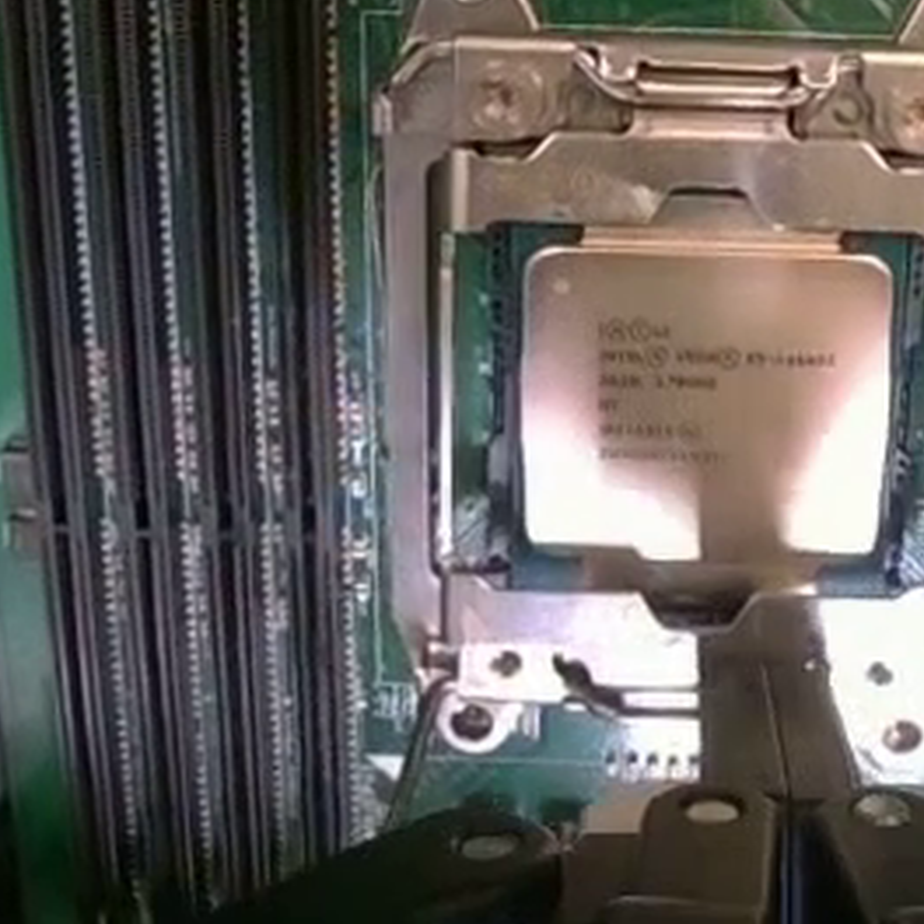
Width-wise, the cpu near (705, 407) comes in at 0.043 meters.
